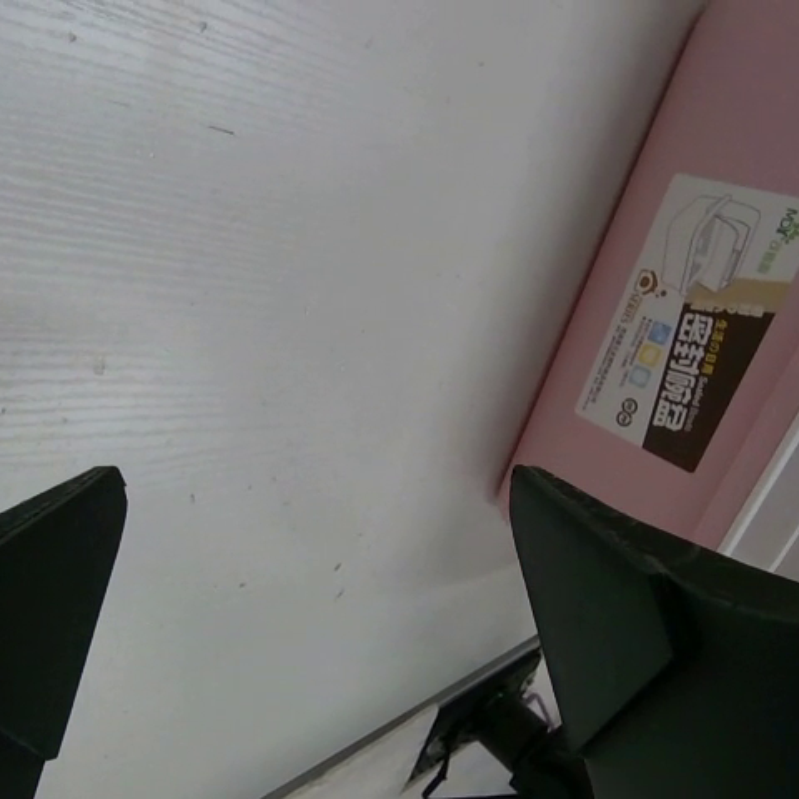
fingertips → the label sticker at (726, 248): 304 mm
